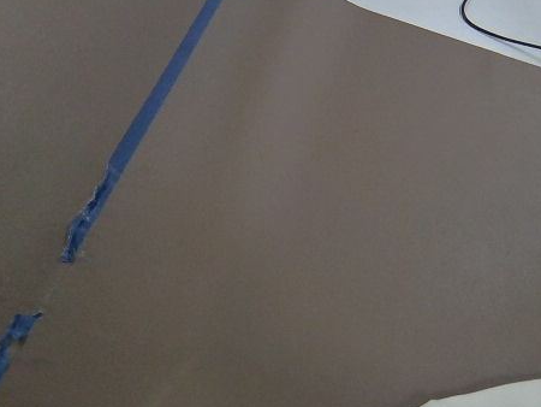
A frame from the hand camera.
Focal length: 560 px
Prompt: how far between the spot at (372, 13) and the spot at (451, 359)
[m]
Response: 0.26

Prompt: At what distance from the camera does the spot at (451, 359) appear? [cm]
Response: 27

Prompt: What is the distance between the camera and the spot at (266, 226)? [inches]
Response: 12

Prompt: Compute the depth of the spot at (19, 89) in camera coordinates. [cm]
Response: 33

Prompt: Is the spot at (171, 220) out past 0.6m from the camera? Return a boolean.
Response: False

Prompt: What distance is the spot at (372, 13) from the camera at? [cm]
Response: 41

